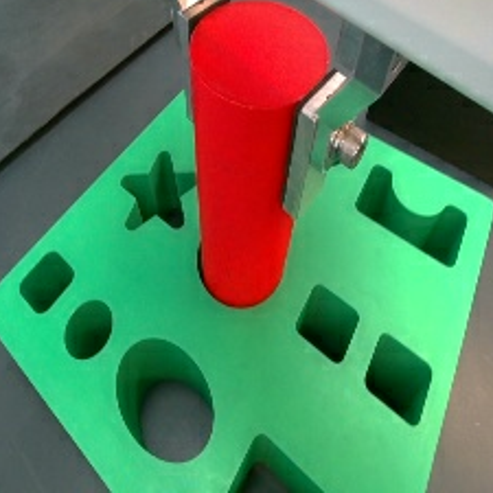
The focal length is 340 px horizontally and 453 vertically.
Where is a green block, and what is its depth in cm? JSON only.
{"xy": [340, 380], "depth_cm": 16.9}
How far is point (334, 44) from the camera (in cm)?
40.0
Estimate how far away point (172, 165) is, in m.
0.255
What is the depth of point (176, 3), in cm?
12.9
